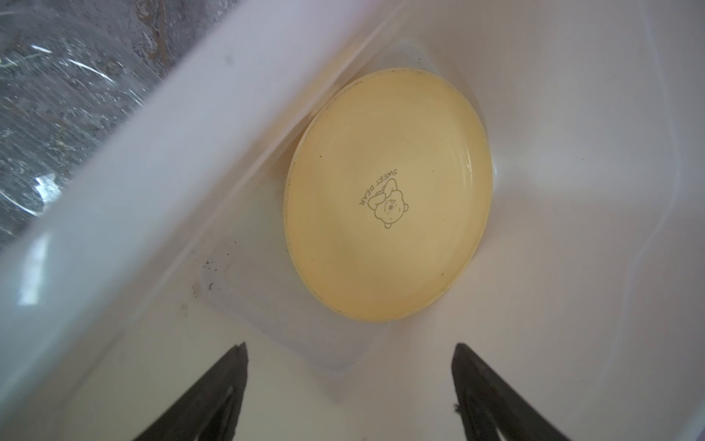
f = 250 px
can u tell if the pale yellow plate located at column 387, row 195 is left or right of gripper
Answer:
Should be right.
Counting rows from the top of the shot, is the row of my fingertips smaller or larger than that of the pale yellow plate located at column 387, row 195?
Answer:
The row number is larger for the fingertips.
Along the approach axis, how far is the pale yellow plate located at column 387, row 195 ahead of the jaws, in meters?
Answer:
0.147 m ahead.
